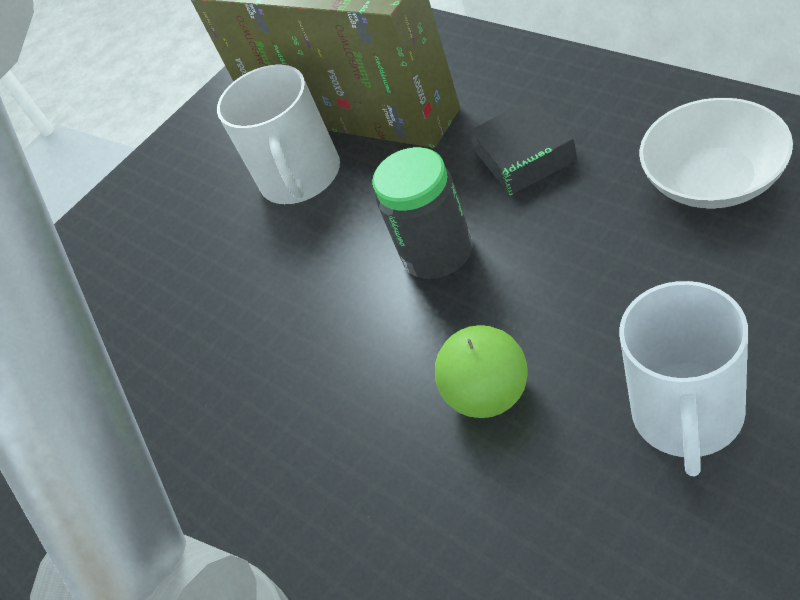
The estimated depth of the jar at (422, 212) from the camera is 0.744 meters.
Comparing the mug at (686, 348) and the bowl at (716, 152), the smaller distance from the camera belongs to the mug.
From where the picture was taken, point (39, 331) is about 0.413 meters away.
Looking through the camera, point (322, 552) is about 0.681 meters away.
The nearer to the camera, of point (110, 434) and point (764, 534), is point (110, 434).
Point (654, 368) is at a depth of 0.688 meters.
From the lens, point (665, 380) is about 0.575 meters away.
